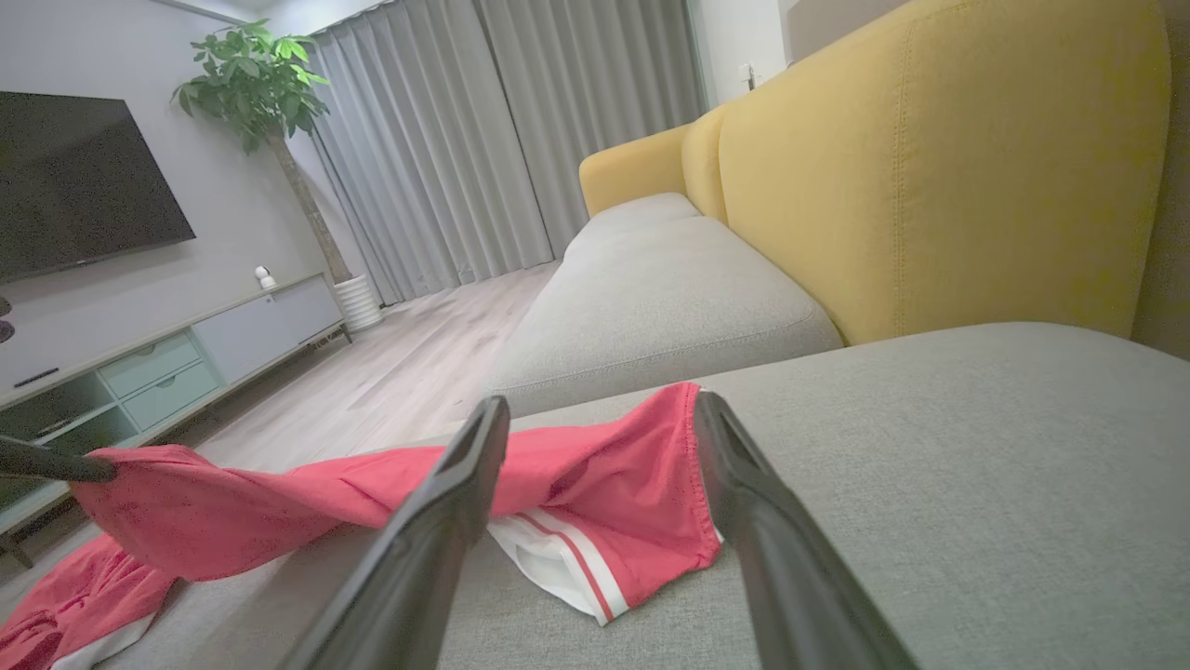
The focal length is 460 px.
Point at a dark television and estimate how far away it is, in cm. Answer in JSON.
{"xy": [88, 206], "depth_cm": 192.5}
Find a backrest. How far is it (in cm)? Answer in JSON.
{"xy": [940, 156], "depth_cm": 46.0}
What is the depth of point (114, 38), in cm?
220.6
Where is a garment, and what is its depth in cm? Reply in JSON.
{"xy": [601, 527], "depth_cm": 26.9}
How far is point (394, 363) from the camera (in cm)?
228.8
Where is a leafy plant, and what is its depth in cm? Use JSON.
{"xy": [254, 89], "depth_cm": 268.5}
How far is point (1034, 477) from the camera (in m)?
0.24
